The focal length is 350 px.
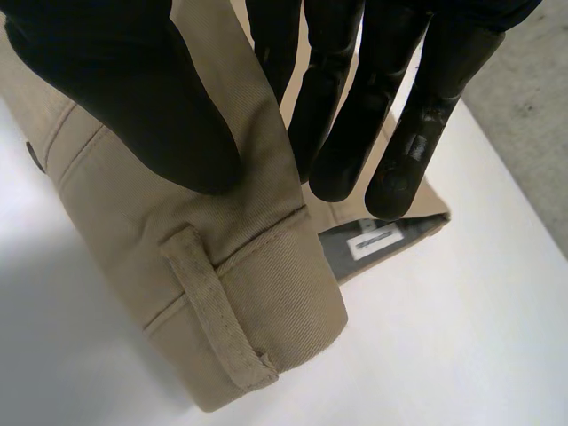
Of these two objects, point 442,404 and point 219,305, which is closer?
point 219,305

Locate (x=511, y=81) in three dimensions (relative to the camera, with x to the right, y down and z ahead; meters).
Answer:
(0.391, -0.219, 0.587)

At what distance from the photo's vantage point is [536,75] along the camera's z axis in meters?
0.563

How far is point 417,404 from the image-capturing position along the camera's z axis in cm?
24.7

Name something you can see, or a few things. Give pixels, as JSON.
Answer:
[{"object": "waistband", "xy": [240, 267]}, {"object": "white label", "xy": [377, 242]}]

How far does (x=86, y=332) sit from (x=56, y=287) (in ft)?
0.080

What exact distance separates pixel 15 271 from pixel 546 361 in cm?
49.8

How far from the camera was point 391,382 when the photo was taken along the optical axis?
24.2cm

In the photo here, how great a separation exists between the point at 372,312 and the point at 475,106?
0.541 m

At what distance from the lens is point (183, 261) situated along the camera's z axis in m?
0.118

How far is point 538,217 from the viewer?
60.6 centimetres

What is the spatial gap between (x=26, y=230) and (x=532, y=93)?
0.704m

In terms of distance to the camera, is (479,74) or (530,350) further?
(479,74)

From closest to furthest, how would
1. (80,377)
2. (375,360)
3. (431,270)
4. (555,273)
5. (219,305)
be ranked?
(219,305), (80,377), (375,360), (431,270), (555,273)

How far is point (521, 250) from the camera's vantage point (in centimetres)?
48.7

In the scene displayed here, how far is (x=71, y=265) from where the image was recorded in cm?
16.2

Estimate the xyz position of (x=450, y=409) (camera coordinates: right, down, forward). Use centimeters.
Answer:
(13.0, 15.3, 26.5)

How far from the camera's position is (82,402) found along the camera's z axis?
14.2 centimetres
